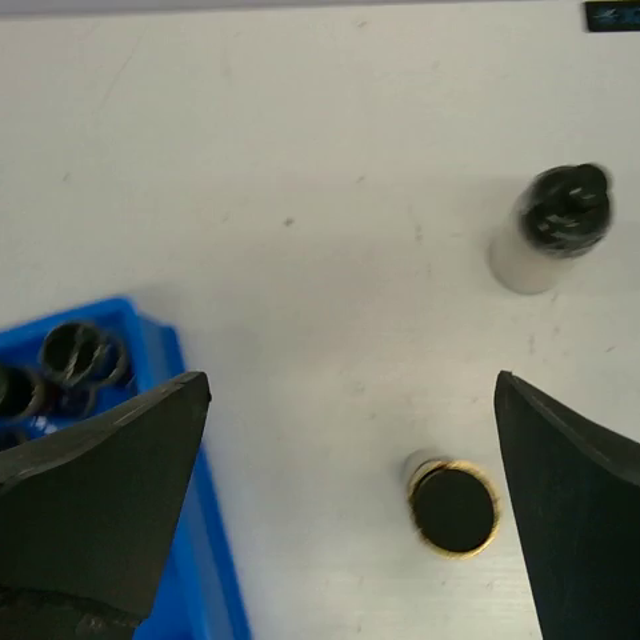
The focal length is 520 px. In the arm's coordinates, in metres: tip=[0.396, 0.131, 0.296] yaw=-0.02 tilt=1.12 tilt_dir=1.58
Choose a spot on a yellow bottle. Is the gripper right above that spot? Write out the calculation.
Yellow bottle: at (452, 507)
Going straight down, the gripper lands at: (382, 429)
Gap right in the picture ~ 0.039 m
Gap up in the picture ~ -0.043 m
Picture right, in the arm's axes = (cos(yaw), sin(yaw)) = (cos(-0.02), sin(-0.02)) = (1.000, -0.020)
Picture up, in the arm's axes = (-sin(yaw), cos(yaw)) = (0.020, 1.000)
Move = gap right * picture right + gap up * picture up = 0.039 * (1.000, -0.020) + (-0.043) * (0.020, 1.000) = (0.038, -0.044) m
Target = tip + move = (0.396, 0.131) + (0.038, -0.044) = (0.434, 0.087) m
Length of the move = sqrt(0.038**2 + (-0.044)**2) = 0.058 m
Lined up (within 0.02 m)? 0.058 >= 0.02, so no
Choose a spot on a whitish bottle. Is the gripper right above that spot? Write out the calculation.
Whitish bottle: at (552, 234)
Going straight down, the gripper lands at: (382, 429)
Gap right in the picture ~ 0.114 m
Gap up in the picture ~ 0.119 m
Picture right, in the arm's axes = (cos(yaw), sin(yaw)) = (cos(-0.02), sin(-0.02)) = (1.000, -0.020)
Picture up, in the arm's axes = (-sin(yaw), cos(yaw)) = (0.020, 1.000)
Move = gap right * picture right + gap up * picture up = 0.114 * (1.000, -0.020) + 0.119 * (0.020, 1.000) = (0.116, 0.117) m
Target = tip + move = (0.396, 0.131) + (0.116, 0.117) = (0.512, 0.248) m
Length of the move = sqrt(0.116**2 + 0.117**2) = 0.165 m
Lined up (within 0.02 m)? 0.165 >= 0.02, so no
